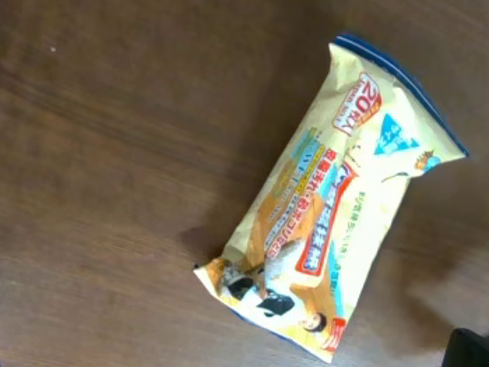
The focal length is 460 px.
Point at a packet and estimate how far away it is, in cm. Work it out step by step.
Location: (373, 136)
Endpoints: (251, 321), (412, 78)
Size in the image = sqrt((412 - 251)^2 + (321 - 78)^2) = 291 px
Actual size ≈ 19.8 cm
Distance = focal length * actual size / size in the image = 460 * 19.8 / 291 = 31.3 cm
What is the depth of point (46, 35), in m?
0.30
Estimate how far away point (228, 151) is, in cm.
33.4
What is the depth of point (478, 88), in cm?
35.9
